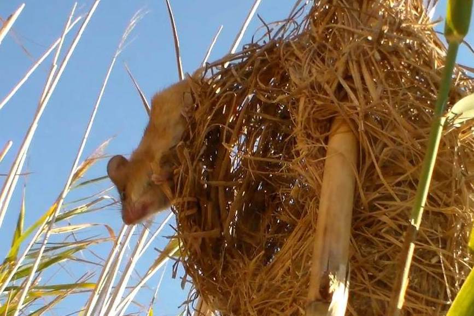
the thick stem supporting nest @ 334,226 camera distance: 22.1in
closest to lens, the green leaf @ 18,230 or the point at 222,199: the point at 222,199
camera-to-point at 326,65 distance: 24.0in
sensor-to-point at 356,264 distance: 22.6in
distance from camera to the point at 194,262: 25.5in
